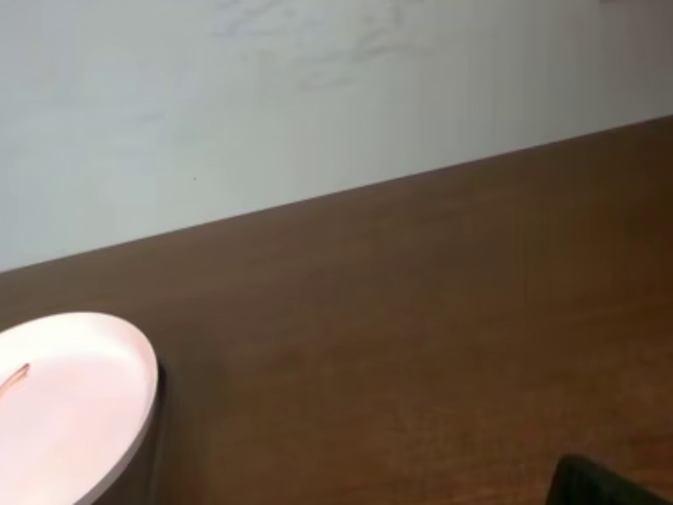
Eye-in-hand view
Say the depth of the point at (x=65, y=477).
That's 12.7in.
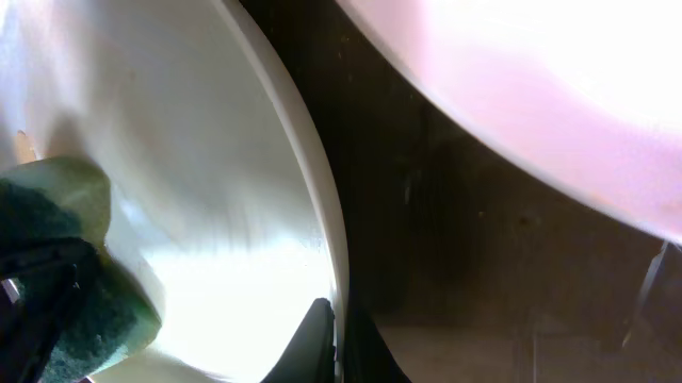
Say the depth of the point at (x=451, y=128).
That's 3.0in.
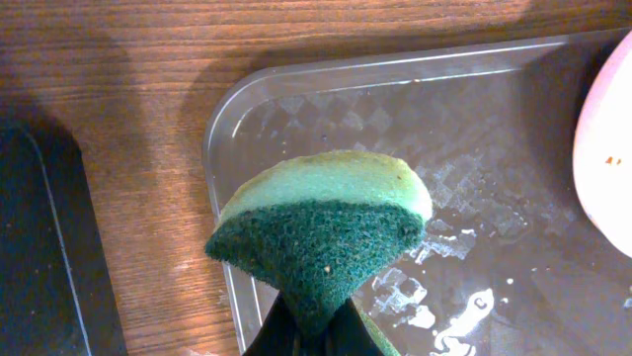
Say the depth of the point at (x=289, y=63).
That's 7.5in.
